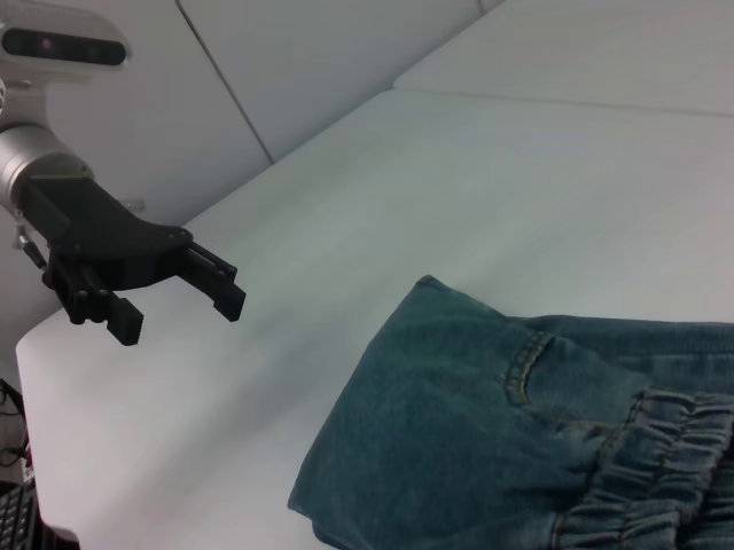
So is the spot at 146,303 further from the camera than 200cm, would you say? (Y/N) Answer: N
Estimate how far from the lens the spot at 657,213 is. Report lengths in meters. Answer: Somewhere near 0.481m.
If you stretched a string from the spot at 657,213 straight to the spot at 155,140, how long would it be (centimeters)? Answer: 61.2cm or so.
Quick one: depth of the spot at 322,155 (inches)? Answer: Roughly 35.5in.
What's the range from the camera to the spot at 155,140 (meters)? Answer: Maybe 0.860m.
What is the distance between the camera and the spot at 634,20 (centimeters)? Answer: The camera is 77.3cm from the spot at 634,20.
